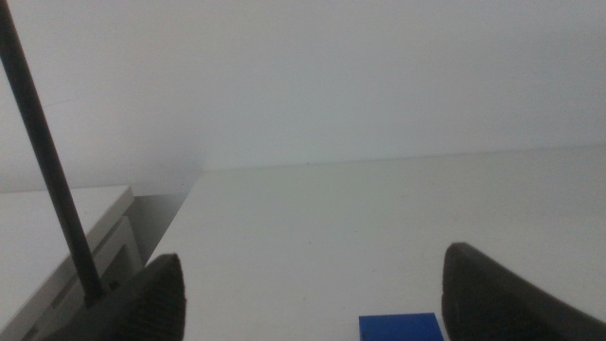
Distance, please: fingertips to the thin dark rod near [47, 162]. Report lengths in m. 0.371 m
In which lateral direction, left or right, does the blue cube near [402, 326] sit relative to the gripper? right
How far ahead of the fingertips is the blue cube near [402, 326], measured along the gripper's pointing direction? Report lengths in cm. 11.6 cm
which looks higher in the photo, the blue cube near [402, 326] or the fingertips the fingertips
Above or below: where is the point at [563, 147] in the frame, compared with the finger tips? above
